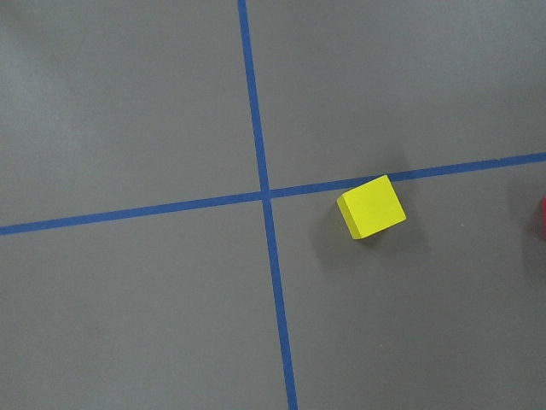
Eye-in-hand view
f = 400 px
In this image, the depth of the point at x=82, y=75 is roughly 0.483 m.
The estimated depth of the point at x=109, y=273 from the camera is 0.458 m.
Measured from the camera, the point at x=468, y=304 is 0.444 m away.
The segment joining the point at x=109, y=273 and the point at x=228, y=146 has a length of 0.202 m.
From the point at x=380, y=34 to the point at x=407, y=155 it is 0.152 m.
